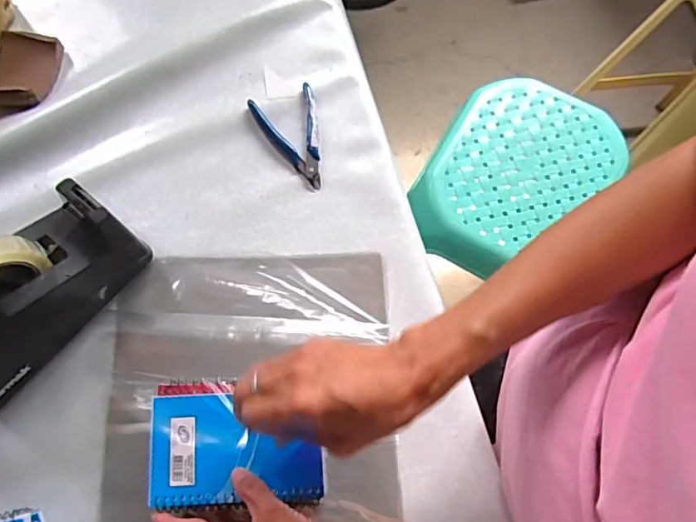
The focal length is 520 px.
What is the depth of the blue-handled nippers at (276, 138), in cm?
54.8
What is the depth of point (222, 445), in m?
0.400
